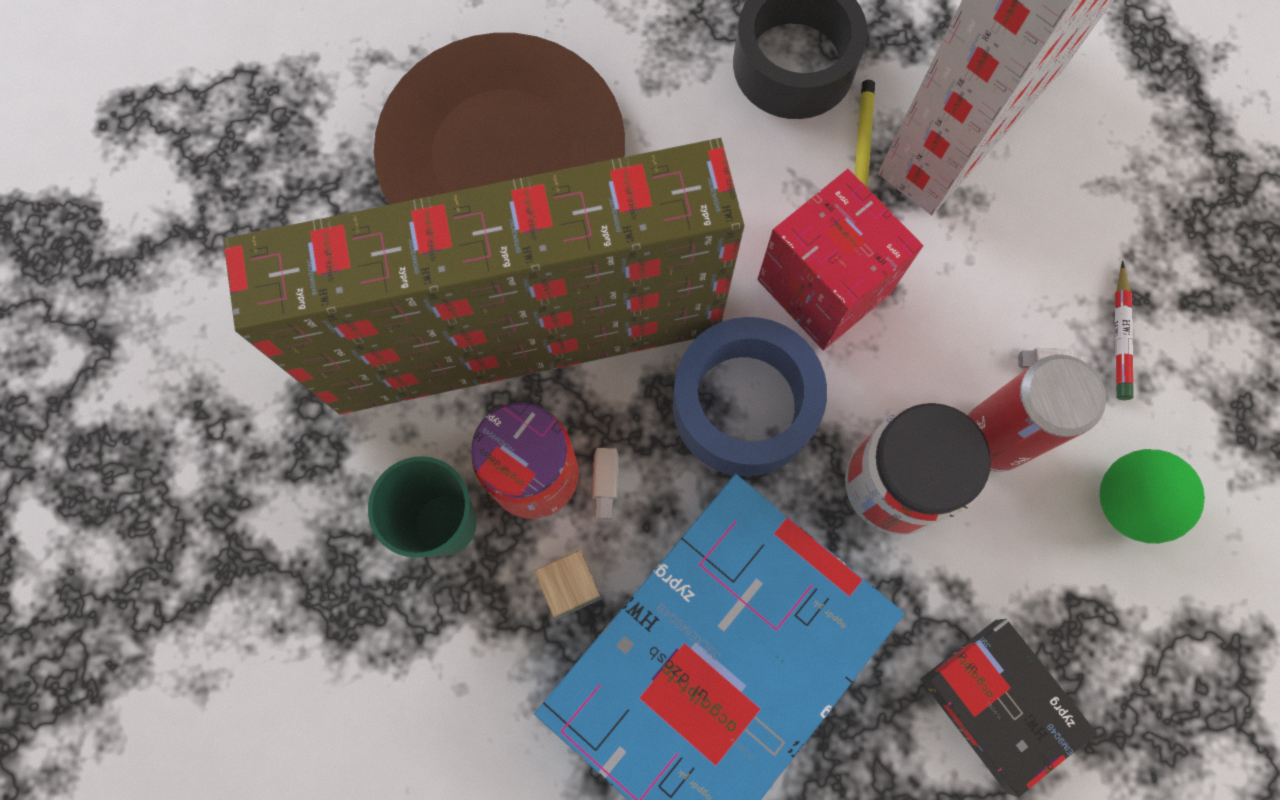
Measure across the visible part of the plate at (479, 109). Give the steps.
True size ≈ 18.7 cm
Edges: (375, 131), (606, 84)
Size in the image = √((606 − 375)² + (131 − 84)²) = 236 px
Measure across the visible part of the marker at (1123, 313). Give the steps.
True size ≈ 11.1 cm
Edges: (1122, 261), (1125, 399)
Size in the image = √((1125 − 1122)² + (399 − 261)²) = 138 px
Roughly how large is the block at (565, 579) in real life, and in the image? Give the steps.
True size ≈ 3.6 cm
Edges: (557, 560), (578, 609)
Size in the image = √((578 − 557)² + (609 − 560)²) = 53 px
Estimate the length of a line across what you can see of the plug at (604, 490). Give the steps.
True size ≈ 5.1 cm
Edges: (604, 518), (606, 448)
Size in the image = √((606 − 604)² + (518 − 448)²) = 70 px
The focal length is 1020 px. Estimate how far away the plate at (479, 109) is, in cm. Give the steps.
Distance from the camera = focal length × true size / size in the image = 1020 × 18.7 / 236 = 80.8 cm
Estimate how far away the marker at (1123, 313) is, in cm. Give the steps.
Distance from the camera = focal length × true size / size in the image = 1020 × 11.1 / 138 = 82.0 cm
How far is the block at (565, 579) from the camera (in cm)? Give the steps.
Distance from the camera = focal length × true size / size in the image = 1020 × 3.6 / 53 = 69.3 cm
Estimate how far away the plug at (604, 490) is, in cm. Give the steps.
Distance from the camera = focal length × true size / size in the image = 1020 × 5.1 / 70 = 74.3 cm
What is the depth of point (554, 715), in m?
0.666
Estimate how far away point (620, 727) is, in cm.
66.4
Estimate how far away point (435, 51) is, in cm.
82.7
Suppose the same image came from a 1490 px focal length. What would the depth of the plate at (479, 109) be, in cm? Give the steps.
Distance from the camera = focal length × true size / size in the image = 1490 × 18.7 / 236 = 118.1 cm
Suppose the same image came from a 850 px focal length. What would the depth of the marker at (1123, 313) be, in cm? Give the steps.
Distance from the camera = focal length × true size / size in the image = 850 × 11.1 / 138 = 68.4 cm
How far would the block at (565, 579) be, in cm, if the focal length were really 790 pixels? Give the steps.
Distance from the camera = focal length × true size / size in the image = 790 × 3.6 / 53 = 53.7 cm
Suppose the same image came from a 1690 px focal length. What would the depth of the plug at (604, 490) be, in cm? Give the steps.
Distance from the camera = focal length × true size / size in the image = 1690 × 5.1 / 70 = 123.1 cm
